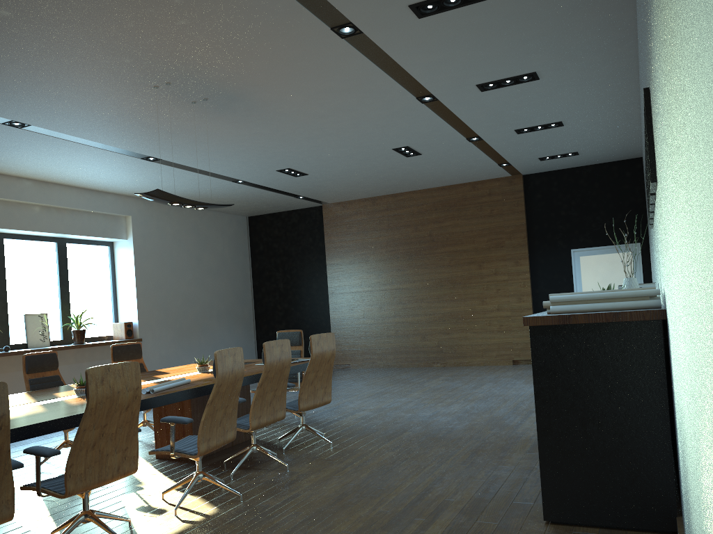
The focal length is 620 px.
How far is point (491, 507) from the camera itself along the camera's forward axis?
401cm

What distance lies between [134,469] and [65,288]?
7722 millimetres

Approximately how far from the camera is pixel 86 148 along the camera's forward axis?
819 centimetres

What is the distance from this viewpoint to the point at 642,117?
716cm

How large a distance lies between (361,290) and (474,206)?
303 centimetres

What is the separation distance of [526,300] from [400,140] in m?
4.72

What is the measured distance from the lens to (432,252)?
42.0ft

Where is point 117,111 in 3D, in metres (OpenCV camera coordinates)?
(-2.66, -2.05, 6.85)

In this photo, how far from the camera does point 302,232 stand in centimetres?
1423

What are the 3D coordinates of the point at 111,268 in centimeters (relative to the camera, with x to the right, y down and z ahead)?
(-462, -51, 1164)

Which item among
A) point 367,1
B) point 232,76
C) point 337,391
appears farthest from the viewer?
point 337,391

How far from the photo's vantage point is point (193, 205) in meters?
6.39

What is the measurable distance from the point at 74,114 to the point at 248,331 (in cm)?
828

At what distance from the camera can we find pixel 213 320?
530 inches

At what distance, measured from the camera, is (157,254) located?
12.1 meters

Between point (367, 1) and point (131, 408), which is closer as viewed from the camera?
point (131, 408)

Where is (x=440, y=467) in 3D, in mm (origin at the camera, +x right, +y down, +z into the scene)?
(687, 1410, 5047)

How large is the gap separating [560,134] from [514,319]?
13.4ft

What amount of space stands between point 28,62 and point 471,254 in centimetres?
882

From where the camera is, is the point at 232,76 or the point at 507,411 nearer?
the point at 232,76

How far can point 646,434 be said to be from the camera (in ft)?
11.2

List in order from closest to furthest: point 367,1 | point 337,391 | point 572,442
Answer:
point 572,442 < point 367,1 < point 337,391

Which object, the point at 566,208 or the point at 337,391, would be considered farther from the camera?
the point at 566,208
